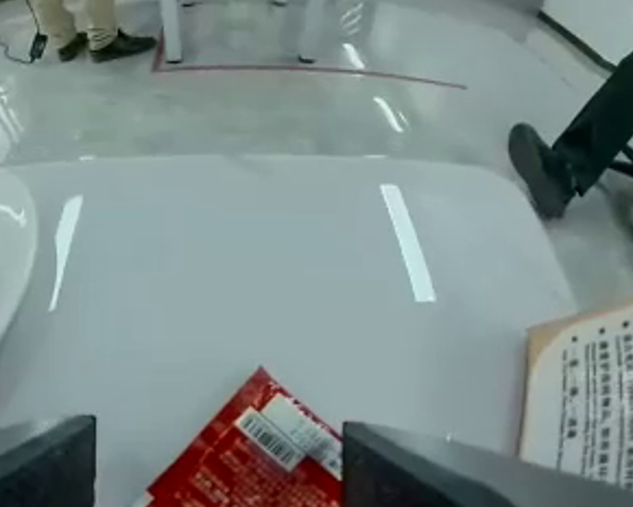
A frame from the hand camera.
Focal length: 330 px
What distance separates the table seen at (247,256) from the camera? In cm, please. 14.0
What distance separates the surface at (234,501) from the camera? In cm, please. 8.6
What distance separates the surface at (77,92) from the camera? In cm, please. 89.0
